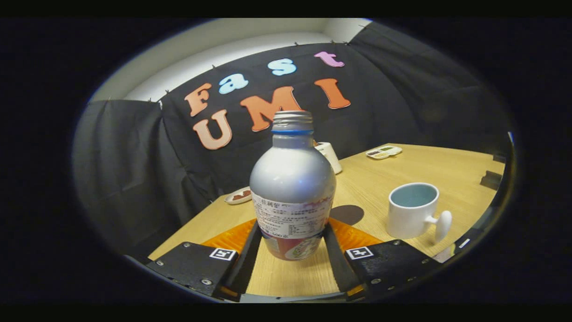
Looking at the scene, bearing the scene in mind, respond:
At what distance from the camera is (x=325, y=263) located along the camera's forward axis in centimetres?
16.3

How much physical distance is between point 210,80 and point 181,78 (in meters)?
0.358

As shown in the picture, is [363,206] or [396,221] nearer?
[396,221]

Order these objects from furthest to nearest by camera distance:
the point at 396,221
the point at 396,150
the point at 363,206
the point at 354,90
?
1. the point at 354,90
2. the point at 396,150
3. the point at 363,206
4. the point at 396,221

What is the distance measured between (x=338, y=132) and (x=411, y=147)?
41.6 centimetres

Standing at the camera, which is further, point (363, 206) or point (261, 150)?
point (261, 150)

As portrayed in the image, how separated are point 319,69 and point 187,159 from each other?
107.9 cm

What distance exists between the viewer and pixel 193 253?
0.059 metres

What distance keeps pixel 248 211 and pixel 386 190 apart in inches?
17.65

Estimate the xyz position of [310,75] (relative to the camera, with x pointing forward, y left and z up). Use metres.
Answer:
(0.751, -0.140, 0.571)

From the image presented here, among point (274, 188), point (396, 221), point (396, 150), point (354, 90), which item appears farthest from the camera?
point (354, 90)

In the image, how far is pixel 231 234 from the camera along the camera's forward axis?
10.0 centimetres

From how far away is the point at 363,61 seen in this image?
2.205ft

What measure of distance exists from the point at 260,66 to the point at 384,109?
2.664ft

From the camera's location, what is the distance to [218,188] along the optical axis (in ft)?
3.144

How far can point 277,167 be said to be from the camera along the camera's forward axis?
0.286 ft

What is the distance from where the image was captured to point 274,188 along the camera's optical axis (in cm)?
8.5

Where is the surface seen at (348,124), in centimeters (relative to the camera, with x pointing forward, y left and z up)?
(79.2, -35.3, 24.2)

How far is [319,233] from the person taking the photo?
0.349 ft

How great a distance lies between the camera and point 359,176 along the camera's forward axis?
462 mm

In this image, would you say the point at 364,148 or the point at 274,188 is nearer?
the point at 274,188

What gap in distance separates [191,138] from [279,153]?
1029mm

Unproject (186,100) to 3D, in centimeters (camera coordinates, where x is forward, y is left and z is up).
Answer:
(82.3, 69.8, 49.2)
